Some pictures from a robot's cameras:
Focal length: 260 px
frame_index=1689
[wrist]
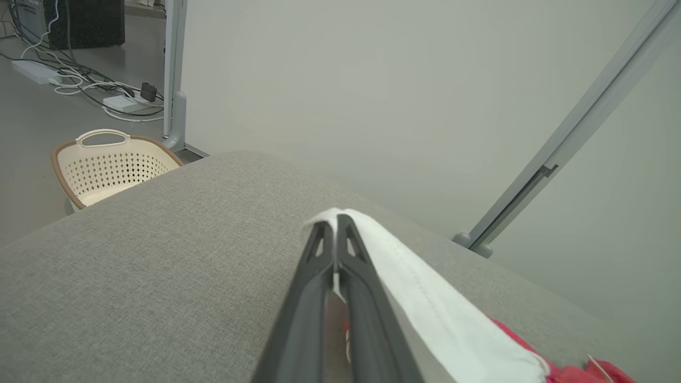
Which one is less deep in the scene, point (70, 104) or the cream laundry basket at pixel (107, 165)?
cream laundry basket at pixel (107, 165)
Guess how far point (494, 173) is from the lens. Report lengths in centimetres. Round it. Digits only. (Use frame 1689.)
64
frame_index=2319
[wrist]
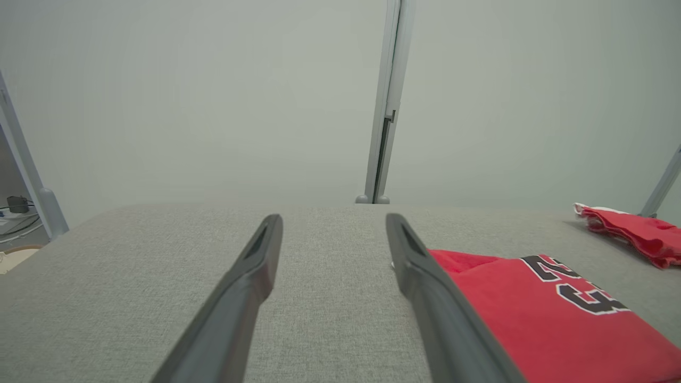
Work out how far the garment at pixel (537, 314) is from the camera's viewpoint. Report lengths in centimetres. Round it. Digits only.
22
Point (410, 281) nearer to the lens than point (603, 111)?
Yes
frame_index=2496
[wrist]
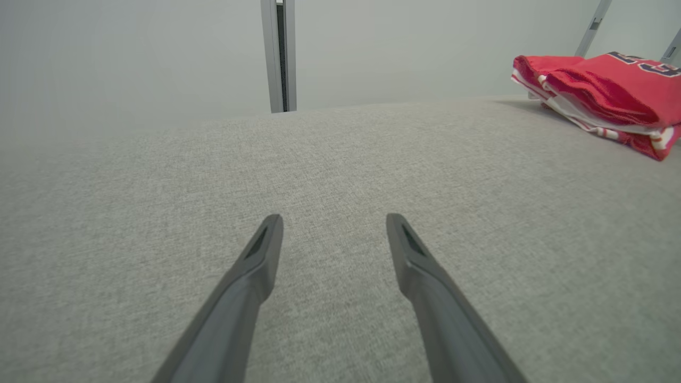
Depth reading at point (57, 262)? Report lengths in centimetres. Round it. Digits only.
11
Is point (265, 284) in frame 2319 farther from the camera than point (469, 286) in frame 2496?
No
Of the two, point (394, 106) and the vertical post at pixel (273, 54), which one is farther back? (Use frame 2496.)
vertical post at pixel (273, 54)
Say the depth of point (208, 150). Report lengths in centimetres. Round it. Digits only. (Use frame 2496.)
21
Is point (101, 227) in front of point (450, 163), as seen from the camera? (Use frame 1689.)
Yes
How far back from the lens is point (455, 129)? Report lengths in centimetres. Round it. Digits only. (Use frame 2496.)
27
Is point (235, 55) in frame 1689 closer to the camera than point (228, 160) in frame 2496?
No
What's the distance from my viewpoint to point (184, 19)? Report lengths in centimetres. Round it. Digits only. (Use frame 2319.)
58
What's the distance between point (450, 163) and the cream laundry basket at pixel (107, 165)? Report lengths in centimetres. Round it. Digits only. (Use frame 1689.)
91
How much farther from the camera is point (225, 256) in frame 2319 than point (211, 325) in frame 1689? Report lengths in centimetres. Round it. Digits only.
12
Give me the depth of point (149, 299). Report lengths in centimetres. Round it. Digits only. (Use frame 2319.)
25
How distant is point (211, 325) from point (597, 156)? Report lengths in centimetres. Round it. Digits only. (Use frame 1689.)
80
